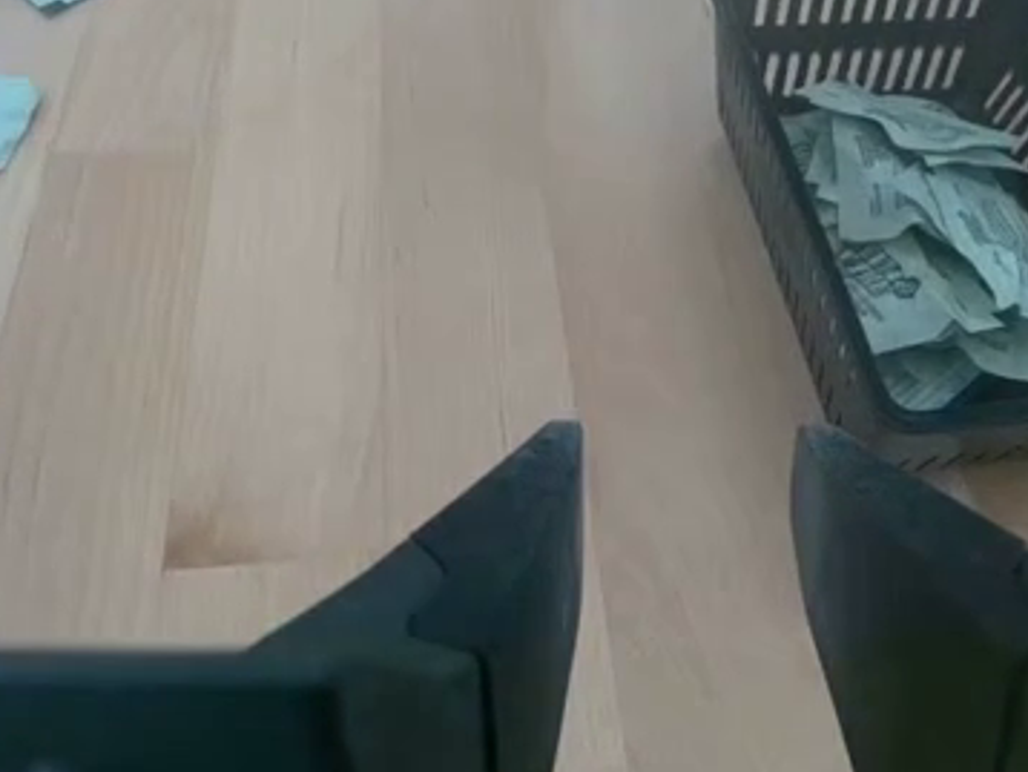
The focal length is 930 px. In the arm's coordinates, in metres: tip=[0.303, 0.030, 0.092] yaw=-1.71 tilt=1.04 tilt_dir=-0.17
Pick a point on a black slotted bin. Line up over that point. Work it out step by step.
Black slotted bin: at (963, 24)
Where the gripper would land: (626, 730)
Error right in the image ≈ 0.104 m
Error up in the image ≈ 0.199 m
Image right, in the arm's axes = (cos(yaw), sin(yaw)) = (cos(-1.71), sin(-1.71)) = (-0.139, -0.990)
Image up, in the arm's axes = (-sin(yaw), cos(yaw)) = (0.990, -0.139)
Move = error right × image right + error up × image up = 0.104 × (-0.139, -0.990) + 0.199 × (0.990, -0.139) = (0.183, -0.131) m
Goal = tip + move = (0.303, 0.030) + (0.183, -0.131) = (0.486, -0.101) m
Distance to move = √(0.183² + (-0.131)²) = 0.225 m
Lined up already (within 0.02 m)? 0.225 ≥ 0.02, so no
